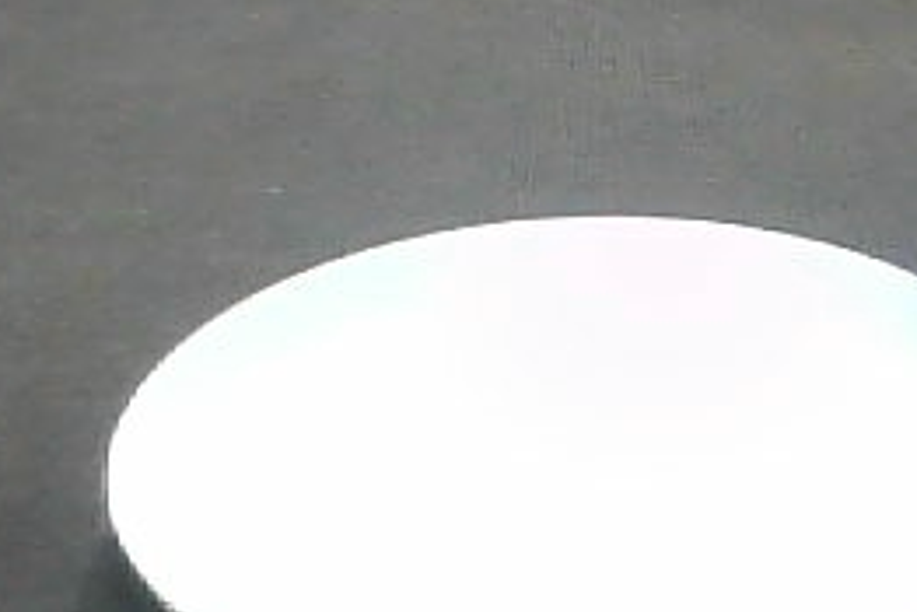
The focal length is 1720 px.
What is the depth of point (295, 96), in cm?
58.2
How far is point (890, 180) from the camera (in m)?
0.510
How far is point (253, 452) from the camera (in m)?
0.359
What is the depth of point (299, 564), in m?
0.321
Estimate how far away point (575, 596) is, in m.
0.310
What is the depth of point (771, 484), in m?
0.344
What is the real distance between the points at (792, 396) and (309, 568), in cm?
11.5
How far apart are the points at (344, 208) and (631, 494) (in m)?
0.183
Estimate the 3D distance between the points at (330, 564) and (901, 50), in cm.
35.8
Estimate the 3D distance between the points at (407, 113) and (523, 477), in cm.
24.2
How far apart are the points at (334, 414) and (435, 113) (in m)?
0.206
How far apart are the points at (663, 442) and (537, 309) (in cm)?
7.1
